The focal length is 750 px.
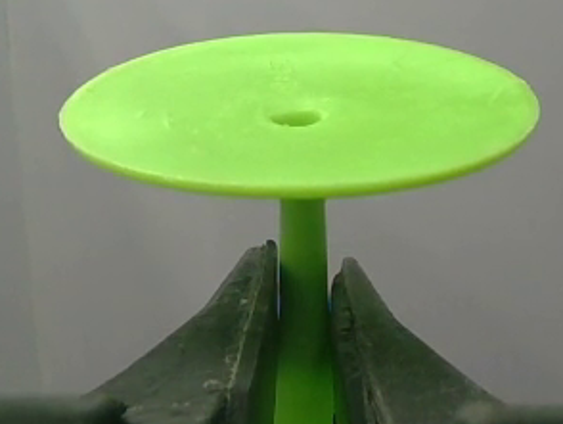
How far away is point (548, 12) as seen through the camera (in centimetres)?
66.6

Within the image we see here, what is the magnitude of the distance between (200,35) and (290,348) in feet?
2.213

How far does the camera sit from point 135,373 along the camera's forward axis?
3.54 inches

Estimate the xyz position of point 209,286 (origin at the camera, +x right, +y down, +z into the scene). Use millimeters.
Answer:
(-79, 82, 843)

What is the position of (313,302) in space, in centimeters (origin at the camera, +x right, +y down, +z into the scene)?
(0.5, 1.5, 12.7)

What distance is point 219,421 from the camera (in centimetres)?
7.2

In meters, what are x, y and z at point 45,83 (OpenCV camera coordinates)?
(-0.263, -0.143, 0.842)

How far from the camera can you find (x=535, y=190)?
714mm

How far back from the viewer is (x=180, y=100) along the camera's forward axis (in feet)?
0.412

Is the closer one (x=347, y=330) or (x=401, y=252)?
(x=347, y=330)

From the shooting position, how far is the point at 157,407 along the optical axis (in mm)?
77

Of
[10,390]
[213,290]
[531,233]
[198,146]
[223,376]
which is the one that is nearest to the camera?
[223,376]

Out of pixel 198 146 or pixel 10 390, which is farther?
pixel 10 390

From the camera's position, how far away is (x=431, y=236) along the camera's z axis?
29.62 inches

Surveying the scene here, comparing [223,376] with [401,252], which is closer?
[223,376]

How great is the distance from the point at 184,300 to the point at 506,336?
0.352 m

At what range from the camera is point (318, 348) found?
12.8cm

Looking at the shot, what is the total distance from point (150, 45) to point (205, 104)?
0.691m

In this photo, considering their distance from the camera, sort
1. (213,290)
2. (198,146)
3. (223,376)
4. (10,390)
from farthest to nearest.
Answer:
(10,390), (213,290), (198,146), (223,376)

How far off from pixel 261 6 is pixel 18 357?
51.1cm

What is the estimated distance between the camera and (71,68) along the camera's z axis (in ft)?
2.706

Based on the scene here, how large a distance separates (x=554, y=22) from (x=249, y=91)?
614 millimetres

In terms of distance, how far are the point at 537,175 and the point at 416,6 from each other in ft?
0.649
